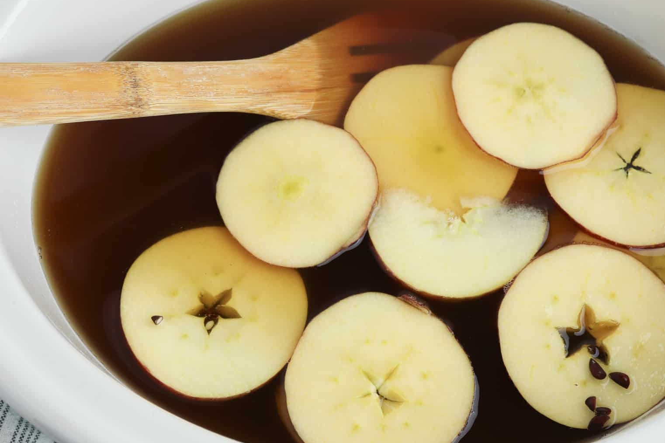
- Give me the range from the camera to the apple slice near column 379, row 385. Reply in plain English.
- It's about 15.2 inches away.
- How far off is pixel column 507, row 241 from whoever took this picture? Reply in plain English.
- Its depth is about 16.8 inches.
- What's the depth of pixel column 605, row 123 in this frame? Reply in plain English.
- 17.3 inches.
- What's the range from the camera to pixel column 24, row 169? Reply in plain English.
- Close to 16.6 inches.
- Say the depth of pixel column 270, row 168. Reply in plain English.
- Depth: 16.8 inches.
